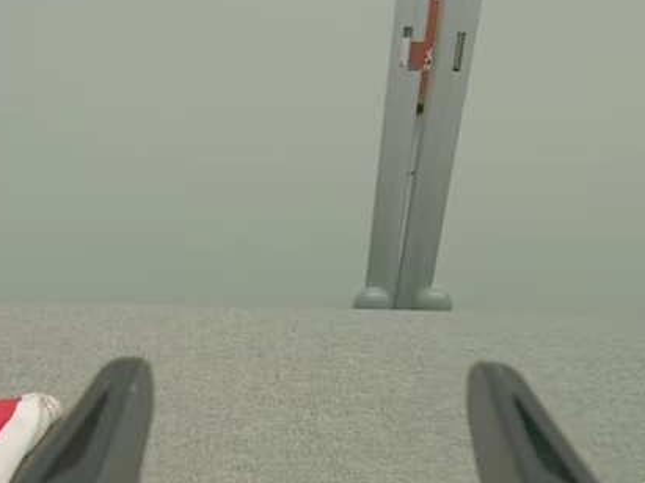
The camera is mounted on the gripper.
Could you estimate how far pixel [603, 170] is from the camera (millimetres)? 793 millimetres
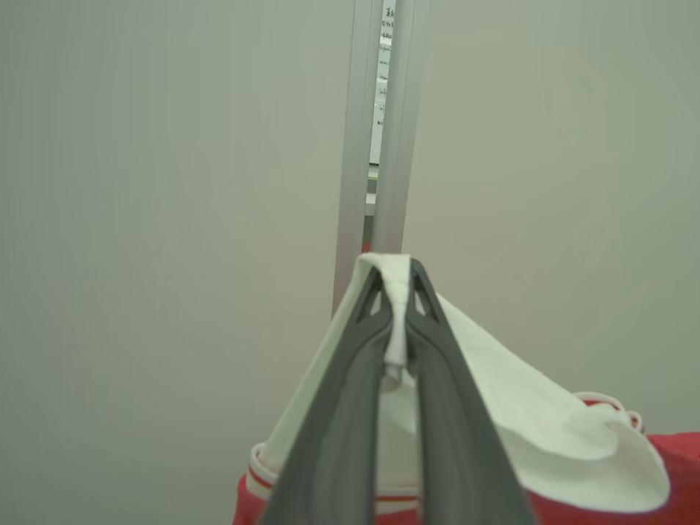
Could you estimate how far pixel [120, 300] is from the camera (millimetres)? 372 millimetres
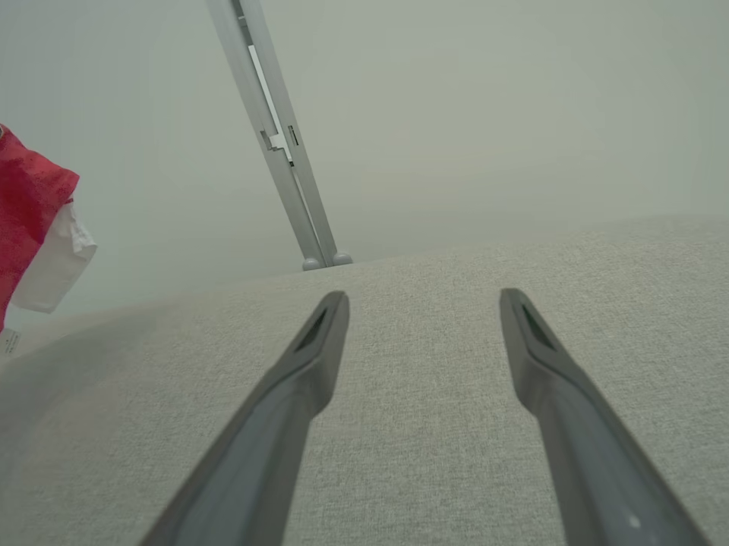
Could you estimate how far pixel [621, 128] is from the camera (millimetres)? 610 millimetres
